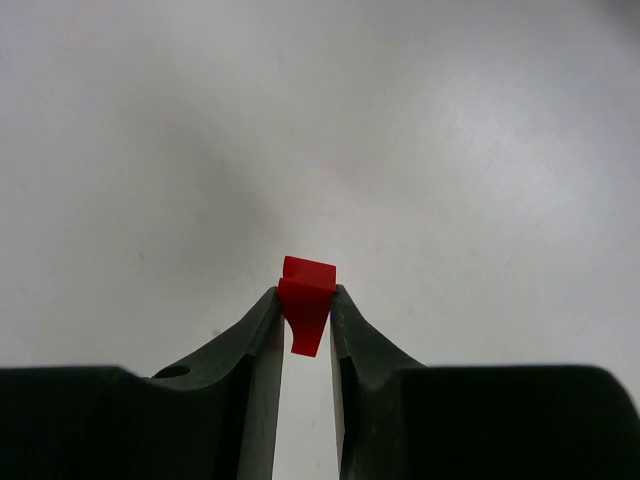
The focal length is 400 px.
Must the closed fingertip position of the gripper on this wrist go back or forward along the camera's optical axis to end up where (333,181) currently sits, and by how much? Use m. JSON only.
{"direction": "forward", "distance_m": 0.079}

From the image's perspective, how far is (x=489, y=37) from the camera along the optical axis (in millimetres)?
201

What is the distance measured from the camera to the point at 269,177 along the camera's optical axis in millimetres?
231

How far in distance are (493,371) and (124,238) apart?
257 millimetres

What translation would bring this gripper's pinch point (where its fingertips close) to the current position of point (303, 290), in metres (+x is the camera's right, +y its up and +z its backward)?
(-0.001, 0.003, 0.013)

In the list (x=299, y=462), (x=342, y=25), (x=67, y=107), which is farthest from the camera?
(x=299, y=462)

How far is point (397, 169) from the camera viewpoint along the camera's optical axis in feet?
0.733

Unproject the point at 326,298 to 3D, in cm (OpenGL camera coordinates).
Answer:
(0.2, -1.9, -13.7)

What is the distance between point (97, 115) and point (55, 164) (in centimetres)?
4.3

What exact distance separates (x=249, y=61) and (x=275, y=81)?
18 mm

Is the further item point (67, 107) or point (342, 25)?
point (67, 107)

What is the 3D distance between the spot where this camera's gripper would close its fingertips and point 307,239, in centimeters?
9.3

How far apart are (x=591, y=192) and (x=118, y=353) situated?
12.41 inches

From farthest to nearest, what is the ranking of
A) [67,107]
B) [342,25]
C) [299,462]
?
1. [299,462]
2. [67,107]
3. [342,25]

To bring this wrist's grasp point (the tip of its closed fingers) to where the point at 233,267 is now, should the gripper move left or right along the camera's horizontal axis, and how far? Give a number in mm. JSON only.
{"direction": "left", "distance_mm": 50}

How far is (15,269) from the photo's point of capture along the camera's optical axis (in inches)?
10.32

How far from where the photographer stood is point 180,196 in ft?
0.783

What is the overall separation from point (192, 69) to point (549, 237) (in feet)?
0.735

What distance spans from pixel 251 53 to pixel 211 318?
6.42 inches

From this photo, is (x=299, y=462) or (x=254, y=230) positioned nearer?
(x=254, y=230)

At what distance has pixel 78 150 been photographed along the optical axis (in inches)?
9.29

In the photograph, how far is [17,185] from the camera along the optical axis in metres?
0.246

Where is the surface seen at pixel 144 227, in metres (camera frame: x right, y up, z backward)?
(-0.111, 0.010, -0.246)

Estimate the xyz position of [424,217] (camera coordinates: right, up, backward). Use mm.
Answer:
(59, 15, -230)

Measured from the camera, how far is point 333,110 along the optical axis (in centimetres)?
21.8

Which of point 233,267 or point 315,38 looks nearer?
point 315,38

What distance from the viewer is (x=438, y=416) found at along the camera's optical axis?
3.1cm
